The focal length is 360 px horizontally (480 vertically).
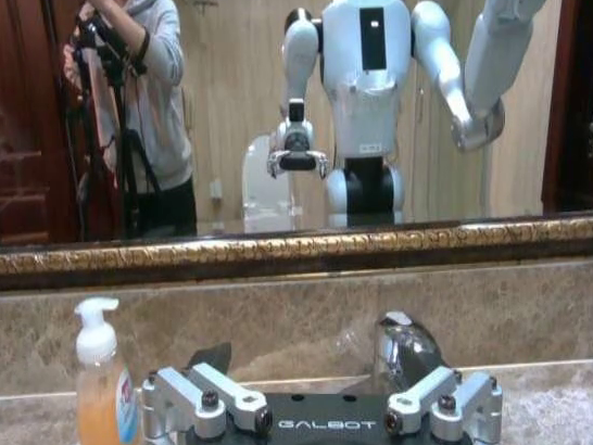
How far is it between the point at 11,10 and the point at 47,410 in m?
1.549

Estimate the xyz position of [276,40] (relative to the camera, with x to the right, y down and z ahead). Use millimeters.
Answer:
(-138, -931, 2416)

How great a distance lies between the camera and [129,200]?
135.6cm

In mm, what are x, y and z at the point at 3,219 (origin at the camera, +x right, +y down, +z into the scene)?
(-1318, -8, 1575)

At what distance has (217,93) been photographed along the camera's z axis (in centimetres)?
249.5

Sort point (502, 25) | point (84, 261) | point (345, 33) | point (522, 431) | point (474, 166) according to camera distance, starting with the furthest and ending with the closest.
point (474, 166)
point (345, 33)
point (502, 25)
point (84, 261)
point (522, 431)

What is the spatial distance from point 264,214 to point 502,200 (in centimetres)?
131.8

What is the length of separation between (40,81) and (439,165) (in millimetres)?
2275

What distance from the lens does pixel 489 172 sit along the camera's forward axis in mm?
1869

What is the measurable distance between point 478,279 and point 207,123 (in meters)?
2.315

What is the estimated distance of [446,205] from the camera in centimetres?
230.7

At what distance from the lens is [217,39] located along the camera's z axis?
245.4cm

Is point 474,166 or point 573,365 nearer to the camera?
point 573,365

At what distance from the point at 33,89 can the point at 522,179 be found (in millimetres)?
2203

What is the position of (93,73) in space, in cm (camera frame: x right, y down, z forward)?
(-73.4, -40.5, 127.9)

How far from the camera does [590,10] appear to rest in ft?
4.333

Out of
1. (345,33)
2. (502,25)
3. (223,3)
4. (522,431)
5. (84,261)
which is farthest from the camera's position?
(223,3)

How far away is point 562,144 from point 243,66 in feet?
6.180

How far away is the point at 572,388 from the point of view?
43.2 cm

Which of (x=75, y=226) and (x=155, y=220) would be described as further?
(x=75, y=226)

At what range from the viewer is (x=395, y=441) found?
0.106 metres

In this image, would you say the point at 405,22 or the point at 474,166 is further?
the point at 474,166

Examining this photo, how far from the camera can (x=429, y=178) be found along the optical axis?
2483 millimetres
